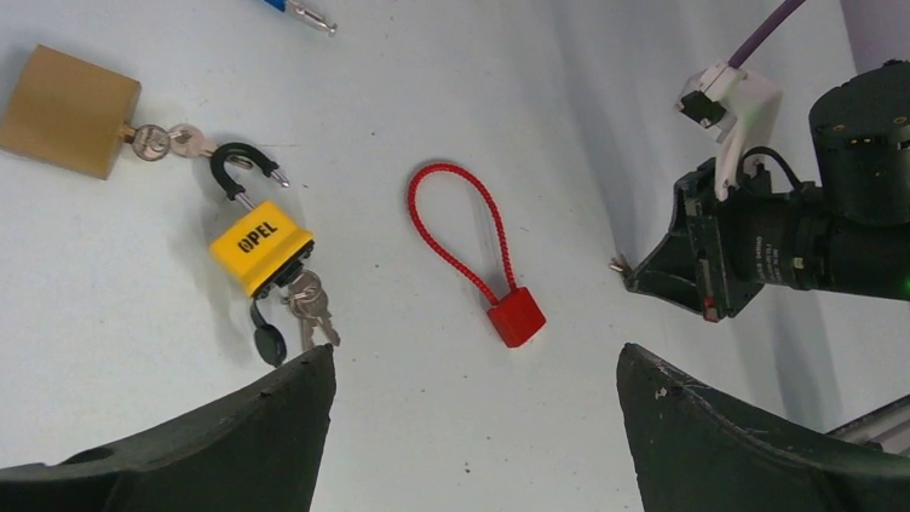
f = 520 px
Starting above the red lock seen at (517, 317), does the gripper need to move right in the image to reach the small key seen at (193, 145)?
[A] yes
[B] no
[B]
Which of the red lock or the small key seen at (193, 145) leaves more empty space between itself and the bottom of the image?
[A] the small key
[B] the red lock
[A]
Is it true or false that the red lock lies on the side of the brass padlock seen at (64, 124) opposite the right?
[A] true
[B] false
[B]
